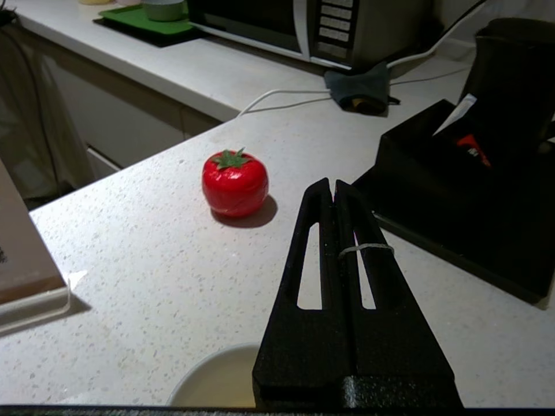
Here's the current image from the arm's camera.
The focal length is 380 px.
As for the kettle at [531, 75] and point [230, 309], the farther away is the kettle at [531, 75].
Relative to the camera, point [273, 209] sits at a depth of 46.0 centimetres.
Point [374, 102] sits 64.0 centimetres from the camera.
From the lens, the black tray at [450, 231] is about 40.3 centimetres away.
